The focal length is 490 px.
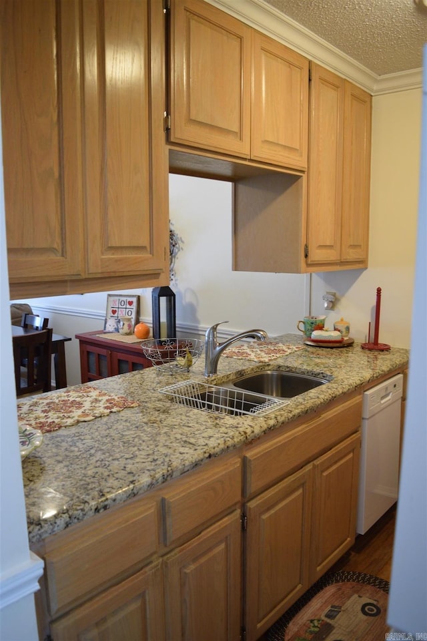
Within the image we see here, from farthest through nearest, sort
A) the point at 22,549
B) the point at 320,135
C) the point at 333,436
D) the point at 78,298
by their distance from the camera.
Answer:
the point at 78,298 → the point at 320,135 → the point at 333,436 → the point at 22,549

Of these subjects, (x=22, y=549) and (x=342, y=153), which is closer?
(x=22, y=549)

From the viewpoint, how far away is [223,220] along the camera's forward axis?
3625 mm

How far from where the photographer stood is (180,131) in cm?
175

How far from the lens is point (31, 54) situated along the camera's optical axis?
4.28 feet

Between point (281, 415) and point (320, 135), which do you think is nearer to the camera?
point (281, 415)

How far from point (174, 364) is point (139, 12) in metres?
1.39

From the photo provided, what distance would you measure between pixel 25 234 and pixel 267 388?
4.71ft

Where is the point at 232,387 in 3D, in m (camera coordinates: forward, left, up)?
(2.14, -0.08, -0.29)

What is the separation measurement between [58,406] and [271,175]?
1.59m

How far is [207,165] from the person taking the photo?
2.13 m

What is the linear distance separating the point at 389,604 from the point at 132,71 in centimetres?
158

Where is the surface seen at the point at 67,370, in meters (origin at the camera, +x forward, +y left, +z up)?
(5.04, 1.49, -0.51)

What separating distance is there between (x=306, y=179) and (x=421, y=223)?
6.51 ft

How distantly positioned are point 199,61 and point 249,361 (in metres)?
1.36

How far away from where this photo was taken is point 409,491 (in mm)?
654

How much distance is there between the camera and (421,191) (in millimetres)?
604

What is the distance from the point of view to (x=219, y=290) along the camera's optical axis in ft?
12.3

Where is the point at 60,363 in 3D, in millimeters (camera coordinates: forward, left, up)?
(3688, 1144, -322)

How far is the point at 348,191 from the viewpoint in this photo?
281cm

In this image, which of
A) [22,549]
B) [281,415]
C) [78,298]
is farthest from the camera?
[78,298]

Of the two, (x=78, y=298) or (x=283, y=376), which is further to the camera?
(x=78, y=298)

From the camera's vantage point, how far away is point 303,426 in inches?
73.8
